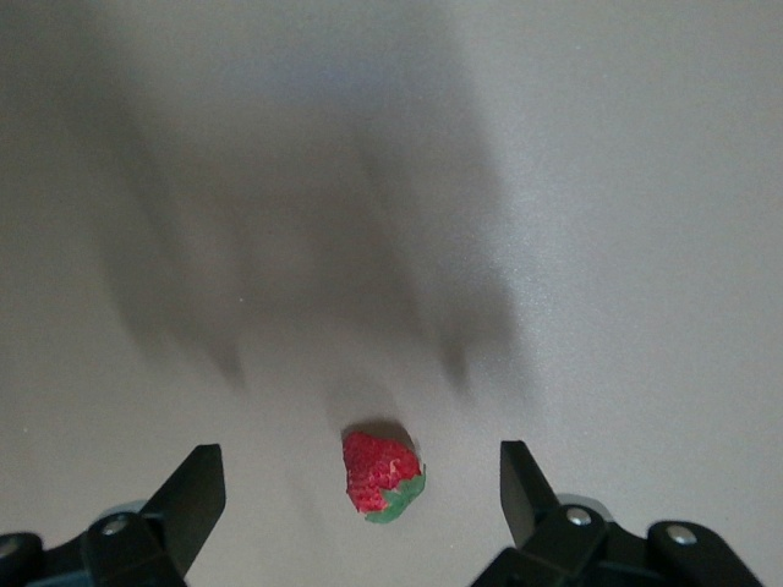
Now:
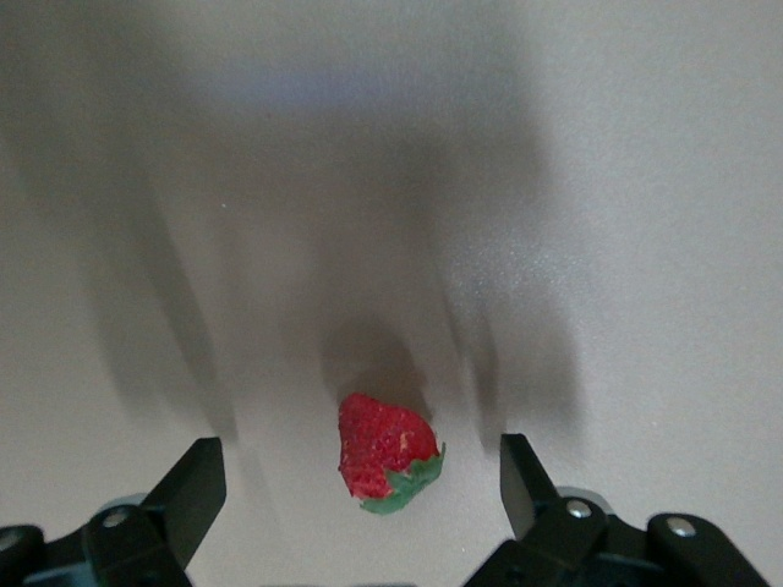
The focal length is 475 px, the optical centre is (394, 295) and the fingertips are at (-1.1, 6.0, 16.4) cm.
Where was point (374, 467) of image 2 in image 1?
[372, 488]
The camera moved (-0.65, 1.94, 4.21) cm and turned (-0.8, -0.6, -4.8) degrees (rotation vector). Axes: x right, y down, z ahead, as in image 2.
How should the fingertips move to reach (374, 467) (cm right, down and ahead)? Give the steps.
In image 1: (372, 488)
Lens distortion: small
Corrected for the turn = (372, 488) rotated by (0.8, 0.6, 4.8) degrees = (361, 478)
Parallax in x = 361 - 374 = -13 px
Pixels from centre = 361 - 394 = -33 px
Depth = (focal length * move right - pixels from centre * move ahead) / parallax = (475 * (-0.65) - (-33) * 4.21) / (-13) = (-308.75 - (-138.93)) / (-13) = -169.82 / (-13) = 13.1 cm
Right of the camera = (x - centre x) * depth / focal length = (374 - 394) * 13.1 / 475 = -0.6 cm
Down from the camera = (y - centre y) * depth / focal length = (467 - 295) * 13.1 / 475 = 4.7 cm
From the fingertips = (right, down, depth) - fingertips = (-0.6, 4.7, 13.1) - (-1.1, 6.0, 16.4) = (0.5, -1.3, -3.3) cm
Between the fingers? maybe
